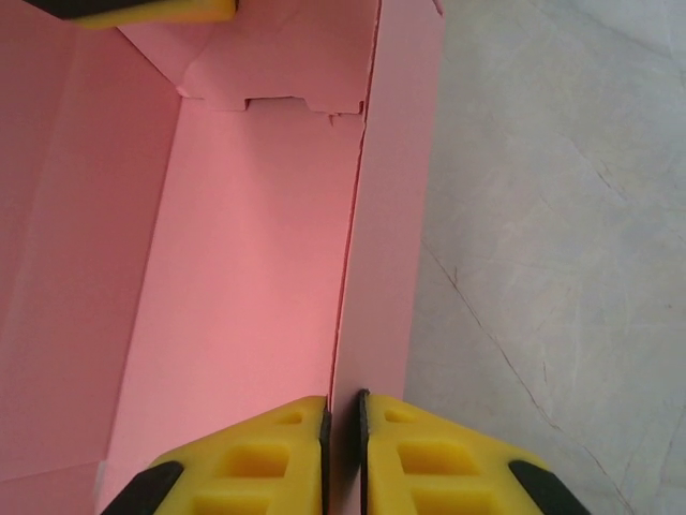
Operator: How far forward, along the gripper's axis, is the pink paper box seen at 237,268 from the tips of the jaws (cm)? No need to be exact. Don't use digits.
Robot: Six centimetres.
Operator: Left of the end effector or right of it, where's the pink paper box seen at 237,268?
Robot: Left.
